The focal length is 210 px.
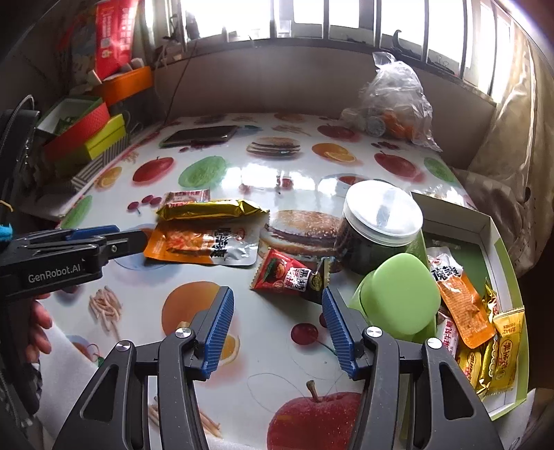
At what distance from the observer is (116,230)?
16.4 cm

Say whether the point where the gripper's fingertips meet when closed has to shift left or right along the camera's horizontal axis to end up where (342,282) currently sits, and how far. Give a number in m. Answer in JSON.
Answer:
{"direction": "right", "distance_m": 0.058}

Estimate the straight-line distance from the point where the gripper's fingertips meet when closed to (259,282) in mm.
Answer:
49

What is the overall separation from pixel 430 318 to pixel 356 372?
0.067 metres

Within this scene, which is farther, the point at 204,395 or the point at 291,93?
the point at 291,93

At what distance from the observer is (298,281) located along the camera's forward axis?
6.34 inches

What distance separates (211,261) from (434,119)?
0.673 meters

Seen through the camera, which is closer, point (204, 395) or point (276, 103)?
point (204, 395)

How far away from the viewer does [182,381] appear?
50 mm

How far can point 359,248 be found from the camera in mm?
170

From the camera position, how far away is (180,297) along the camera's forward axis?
0.170 metres

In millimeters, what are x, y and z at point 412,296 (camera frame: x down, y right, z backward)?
(35, 77, -100)

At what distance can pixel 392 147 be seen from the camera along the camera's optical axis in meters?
0.368

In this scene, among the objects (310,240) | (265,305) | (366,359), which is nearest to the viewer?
(366,359)

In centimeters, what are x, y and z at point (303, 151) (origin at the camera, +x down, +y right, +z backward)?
(-14.2, 4.6, -33.9)

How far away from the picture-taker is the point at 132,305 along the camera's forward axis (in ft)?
0.535

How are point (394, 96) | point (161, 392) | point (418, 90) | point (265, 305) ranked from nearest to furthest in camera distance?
point (161, 392), point (265, 305), point (418, 90), point (394, 96)

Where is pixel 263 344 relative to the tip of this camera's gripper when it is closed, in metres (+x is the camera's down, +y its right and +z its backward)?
(0.045, -0.011, -0.016)

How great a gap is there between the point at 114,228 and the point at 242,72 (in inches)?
21.12

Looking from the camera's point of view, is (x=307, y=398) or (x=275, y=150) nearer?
(x=307, y=398)

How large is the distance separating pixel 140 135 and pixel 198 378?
666 mm

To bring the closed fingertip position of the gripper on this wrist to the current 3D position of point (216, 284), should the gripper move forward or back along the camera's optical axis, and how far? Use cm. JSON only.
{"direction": "forward", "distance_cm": 4.9}

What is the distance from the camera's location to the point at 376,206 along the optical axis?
15.4cm

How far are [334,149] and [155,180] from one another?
0.309 m

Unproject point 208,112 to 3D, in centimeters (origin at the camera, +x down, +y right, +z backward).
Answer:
(-36.7, -20.0, -53.7)

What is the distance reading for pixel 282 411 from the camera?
4.36 inches

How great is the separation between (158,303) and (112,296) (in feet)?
0.210
